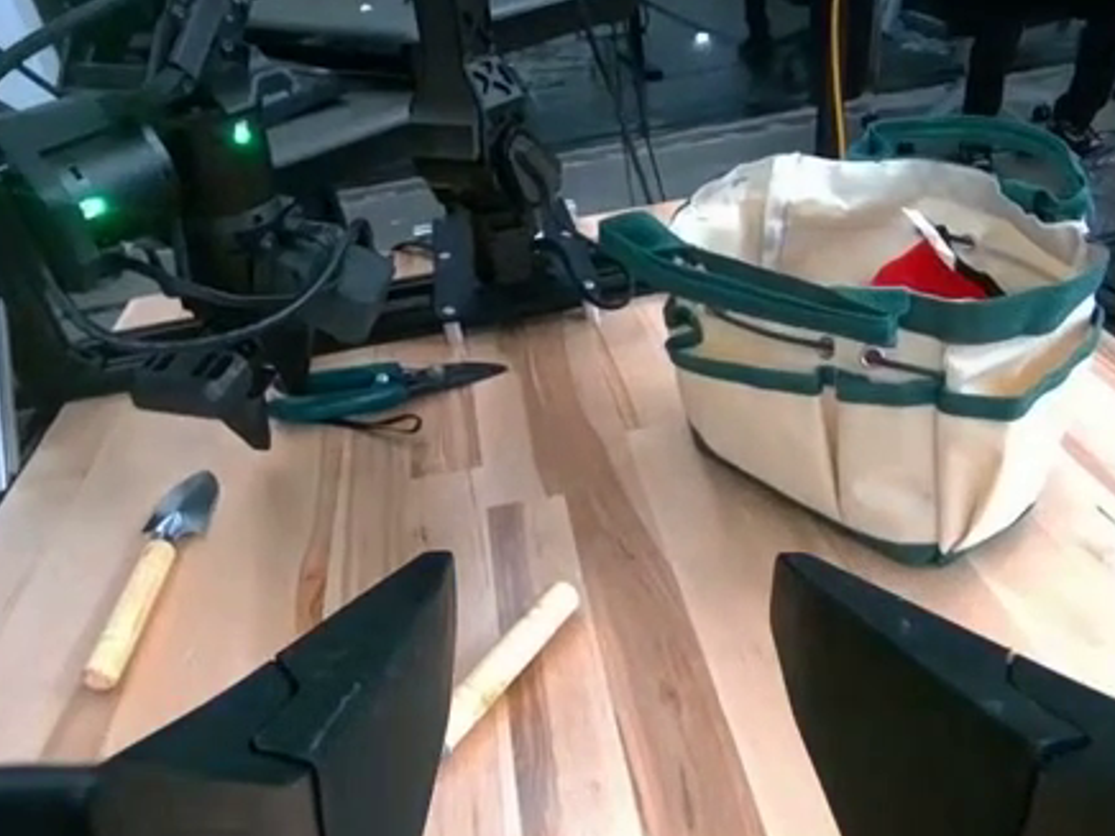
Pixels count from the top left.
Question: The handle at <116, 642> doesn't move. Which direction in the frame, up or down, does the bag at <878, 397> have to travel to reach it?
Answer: down

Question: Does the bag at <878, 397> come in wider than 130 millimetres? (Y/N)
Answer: Y

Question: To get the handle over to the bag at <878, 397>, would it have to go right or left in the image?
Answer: right

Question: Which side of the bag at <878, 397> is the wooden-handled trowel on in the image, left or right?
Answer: left

